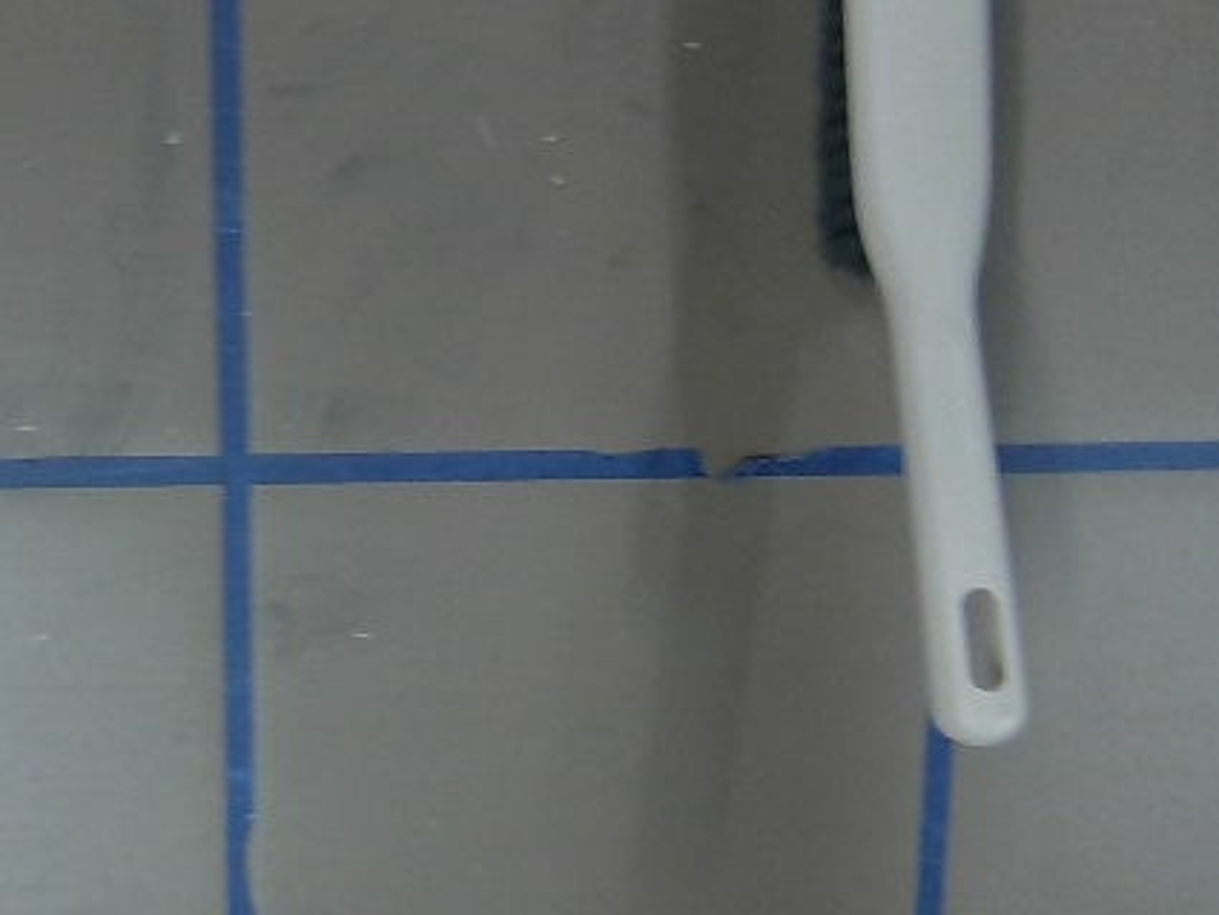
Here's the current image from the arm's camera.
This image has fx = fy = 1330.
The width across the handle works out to 0.023 m.
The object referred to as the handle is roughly 0.125 m long.
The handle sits 0.370 m from the camera.
